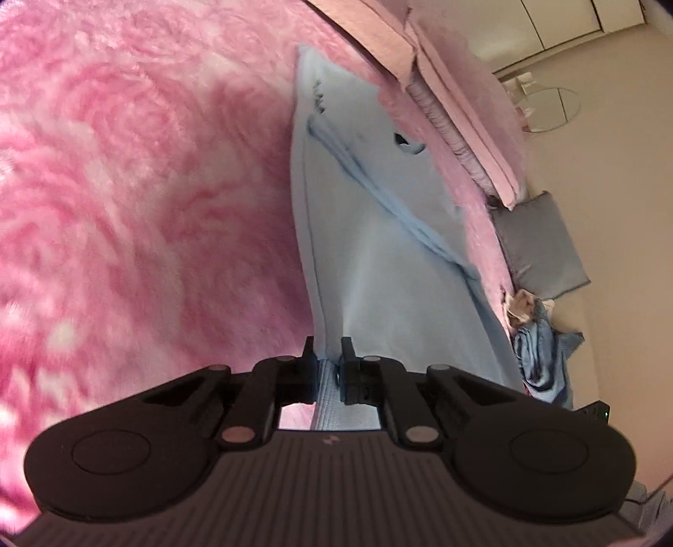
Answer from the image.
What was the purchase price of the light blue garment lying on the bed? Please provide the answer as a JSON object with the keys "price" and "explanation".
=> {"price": null, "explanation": "The purchase price cannot be determined from the photo."}
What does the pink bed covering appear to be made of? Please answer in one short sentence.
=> It appears to be made of a soft, plush fabric.
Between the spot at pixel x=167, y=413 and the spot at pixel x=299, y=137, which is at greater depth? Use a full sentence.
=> Checking the spot at pixel x=167, y=413 against the spot at pixel x=299, y=137, the farther from the camera turns out to be the spot at pixel x=299, y=137.
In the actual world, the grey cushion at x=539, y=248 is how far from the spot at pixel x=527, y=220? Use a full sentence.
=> As the crow flies, the grey cushion at x=539, y=248 to the spot at pixel x=527, y=220 is 11.6 cm.
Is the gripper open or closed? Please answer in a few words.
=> Nearly closed, pinching fabric.
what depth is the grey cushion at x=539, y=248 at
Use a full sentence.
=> The picture puts the grey cushion at x=539, y=248 at a depth of 97.6 cm.
